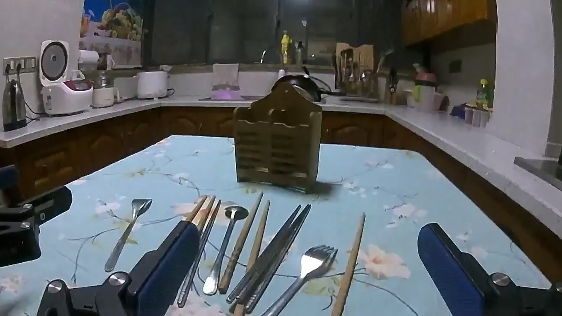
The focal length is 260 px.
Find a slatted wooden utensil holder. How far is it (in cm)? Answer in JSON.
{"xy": [278, 145], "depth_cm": 42.4}
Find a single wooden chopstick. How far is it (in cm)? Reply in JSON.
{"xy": [344, 281], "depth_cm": 22.4}
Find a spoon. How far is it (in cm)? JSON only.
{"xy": [227, 243], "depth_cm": 27.8}
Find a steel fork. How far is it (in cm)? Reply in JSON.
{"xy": [124, 235], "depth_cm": 26.7}
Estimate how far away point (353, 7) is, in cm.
202.0
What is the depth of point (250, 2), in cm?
201.2
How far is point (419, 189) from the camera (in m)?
0.404
